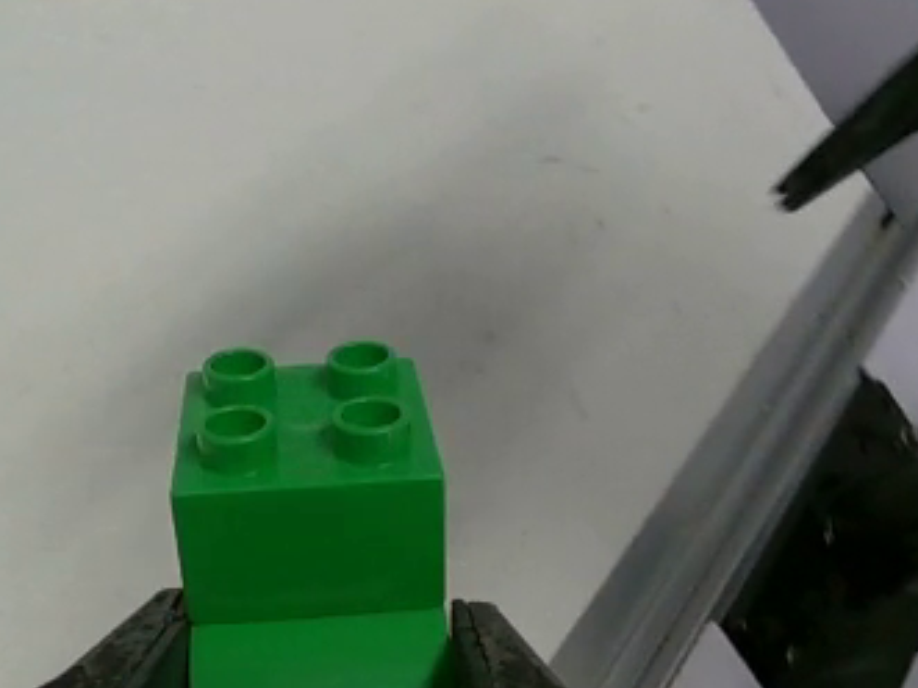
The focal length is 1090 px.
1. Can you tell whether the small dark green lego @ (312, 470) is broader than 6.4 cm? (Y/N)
N.
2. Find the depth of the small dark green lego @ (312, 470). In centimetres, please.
That's 12.8 cm.
